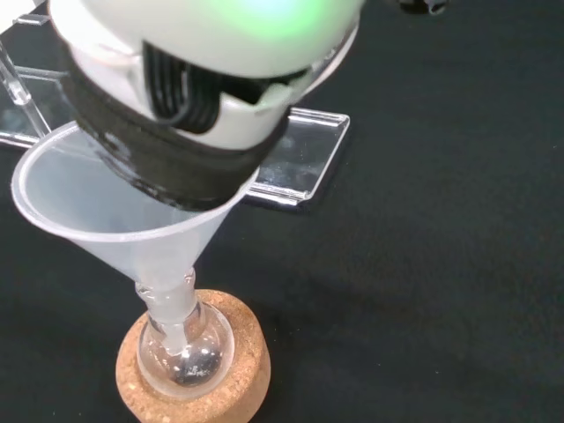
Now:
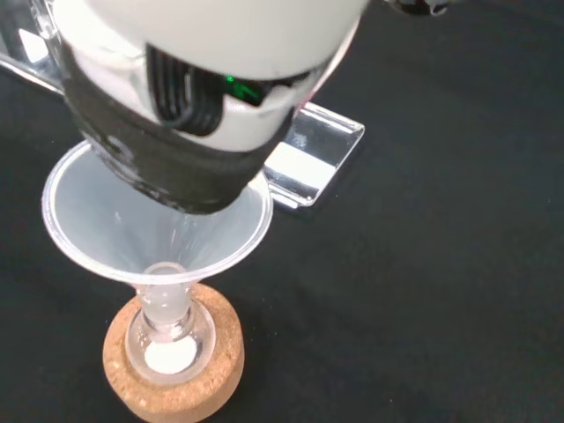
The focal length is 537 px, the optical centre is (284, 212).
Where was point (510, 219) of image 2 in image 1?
[517, 173]
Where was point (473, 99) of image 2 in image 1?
[451, 73]
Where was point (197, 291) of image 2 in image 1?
[207, 297]
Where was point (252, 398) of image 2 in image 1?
[285, 400]
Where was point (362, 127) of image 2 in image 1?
[347, 117]
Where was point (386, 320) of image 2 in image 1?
[412, 293]
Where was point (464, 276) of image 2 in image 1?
[483, 235]
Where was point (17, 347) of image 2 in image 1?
[25, 396]
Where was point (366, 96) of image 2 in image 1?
[344, 91]
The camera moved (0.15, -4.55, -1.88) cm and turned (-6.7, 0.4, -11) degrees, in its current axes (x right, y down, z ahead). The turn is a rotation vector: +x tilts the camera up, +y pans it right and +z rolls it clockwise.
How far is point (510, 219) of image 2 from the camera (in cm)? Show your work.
In image 1: (517, 173)
Lens distortion: small
Without the rotation = (517, 173) rotated by (6.7, -0.4, 11) degrees = (524, 155)
Shift in y = 155 - 219 = -64 px
Pixels from centre = 155 - 212 = -57 px
Depth = (focal length * move down - pixels from centre * move ahead) / shift = (537 * (-4.55) - (-57) * (-1.88)) / (-64) = (-2443.35 - 107.16) / (-64) = -2550.51 / (-64) = 39.9 cm
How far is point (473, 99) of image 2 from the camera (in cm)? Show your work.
In image 1: (451, 73)
Lens distortion: small
Without the rotation = (451, 73) rotated by (6.7, -0.4, 11) degrees = (483, 40)
Shift in y = 40 - 99 = -59 px
Pixels from centre = 40 - 212 = -172 px
Depth = (focal length * move down - pixels from centre * move ahead) / shift = (537 * (-4.55) - (-172) * (-1.88)) / (-59) = (-2443.35 - 323.36) / (-59) = -2766.71 / (-59) = 46.9 cm
